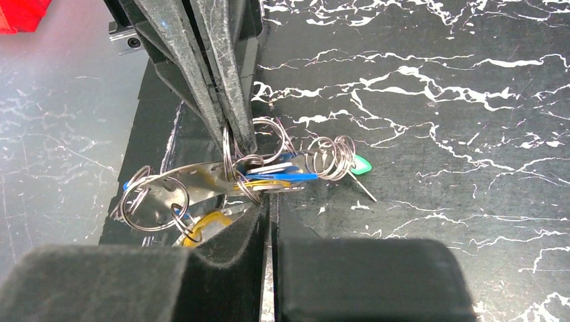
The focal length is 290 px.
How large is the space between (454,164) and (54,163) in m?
0.44

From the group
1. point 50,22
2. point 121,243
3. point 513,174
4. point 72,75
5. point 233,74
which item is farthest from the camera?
point 50,22

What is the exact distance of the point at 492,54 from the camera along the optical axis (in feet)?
1.00

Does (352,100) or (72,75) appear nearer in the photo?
(352,100)

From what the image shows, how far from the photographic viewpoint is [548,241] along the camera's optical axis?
236 mm

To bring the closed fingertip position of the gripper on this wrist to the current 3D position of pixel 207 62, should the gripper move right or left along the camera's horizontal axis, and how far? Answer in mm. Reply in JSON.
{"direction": "left", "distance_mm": 20}

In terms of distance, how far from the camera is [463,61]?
1.005 feet

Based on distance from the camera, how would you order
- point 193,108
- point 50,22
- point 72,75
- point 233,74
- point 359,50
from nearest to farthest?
point 233,74 → point 193,108 → point 359,50 → point 72,75 → point 50,22

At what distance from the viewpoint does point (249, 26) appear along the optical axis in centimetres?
14.7

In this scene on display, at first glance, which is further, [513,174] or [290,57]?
[290,57]

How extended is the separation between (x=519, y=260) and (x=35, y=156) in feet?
1.69

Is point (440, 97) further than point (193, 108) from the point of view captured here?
Yes

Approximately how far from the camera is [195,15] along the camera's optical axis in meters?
0.10

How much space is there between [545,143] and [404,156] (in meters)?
0.12

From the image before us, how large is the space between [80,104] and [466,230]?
0.46 metres

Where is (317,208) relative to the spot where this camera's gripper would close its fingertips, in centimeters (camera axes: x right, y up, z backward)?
(3.8, -2.4, -12.5)

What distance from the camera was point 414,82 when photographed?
12.09 inches

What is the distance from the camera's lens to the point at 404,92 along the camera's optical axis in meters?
0.30

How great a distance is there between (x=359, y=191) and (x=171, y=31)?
219 millimetres

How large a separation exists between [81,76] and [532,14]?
0.55 metres

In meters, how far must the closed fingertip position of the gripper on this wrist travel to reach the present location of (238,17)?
0.08

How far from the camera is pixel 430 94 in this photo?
0.30 m

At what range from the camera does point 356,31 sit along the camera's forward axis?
0.34 meters

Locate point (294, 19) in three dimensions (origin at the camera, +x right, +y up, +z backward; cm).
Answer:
(1.1, 18.3, -36.5)

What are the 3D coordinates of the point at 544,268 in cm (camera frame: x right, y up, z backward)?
(20.6, -8.3, -22.9)

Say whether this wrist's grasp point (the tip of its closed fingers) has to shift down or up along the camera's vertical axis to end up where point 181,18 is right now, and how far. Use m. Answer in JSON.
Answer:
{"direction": "up", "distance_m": 0.066}

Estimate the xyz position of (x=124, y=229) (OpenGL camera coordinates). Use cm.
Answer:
(-16.5, -6.7, -29.6)
